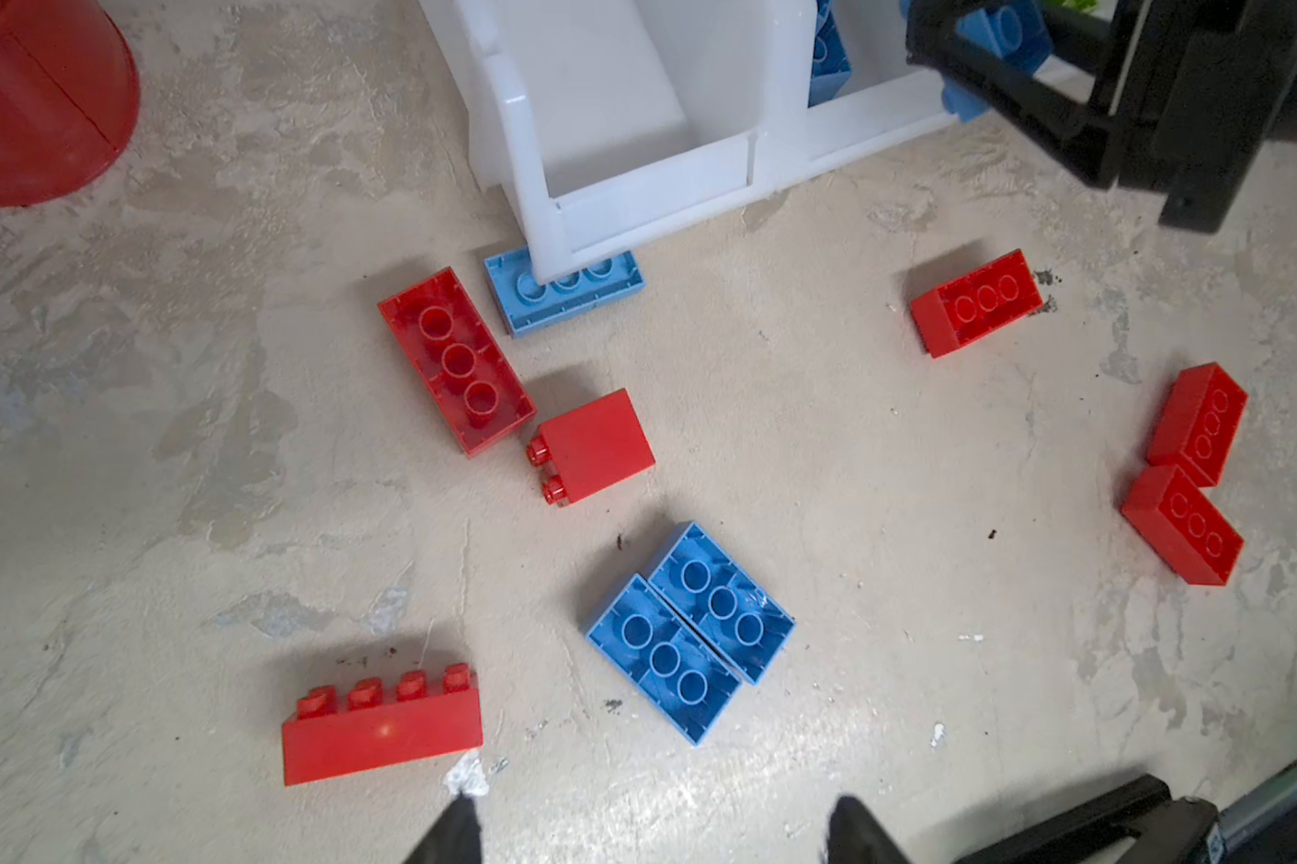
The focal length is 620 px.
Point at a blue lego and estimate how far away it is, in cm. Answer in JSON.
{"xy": [531, 303], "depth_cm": 26.5}
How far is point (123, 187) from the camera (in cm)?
23.6
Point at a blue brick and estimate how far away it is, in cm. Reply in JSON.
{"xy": [647, 641], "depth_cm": 25.1}
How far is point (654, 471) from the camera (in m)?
0.28
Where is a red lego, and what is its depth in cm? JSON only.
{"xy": [433, 319], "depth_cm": 24.5}
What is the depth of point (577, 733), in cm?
26.1
